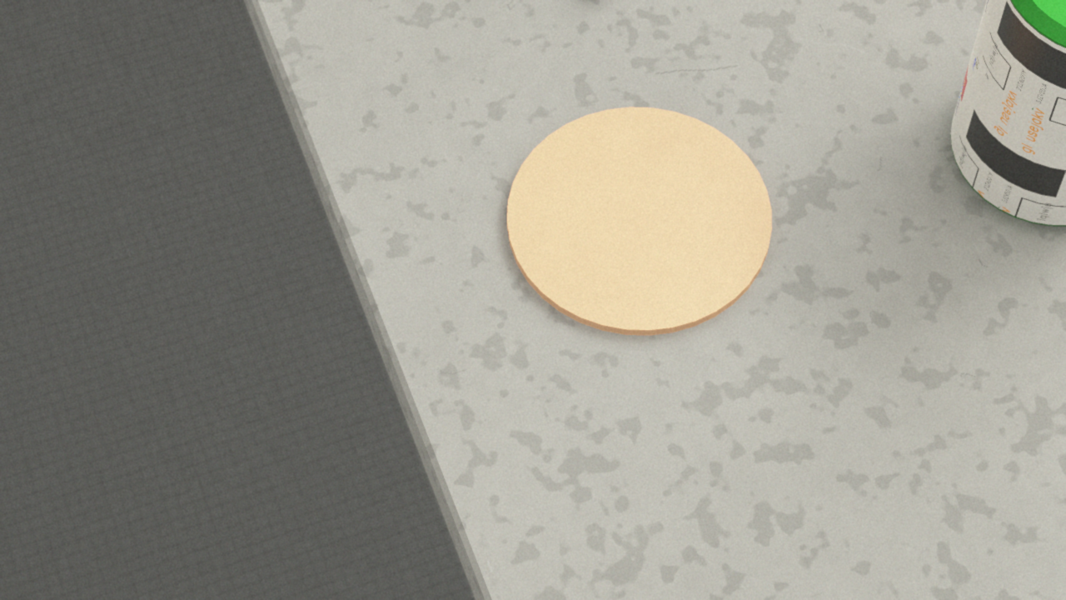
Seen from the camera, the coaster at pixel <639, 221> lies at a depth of 79 cm.
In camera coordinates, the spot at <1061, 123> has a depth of 74 cm.
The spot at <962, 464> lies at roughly 74 cm from the camera.
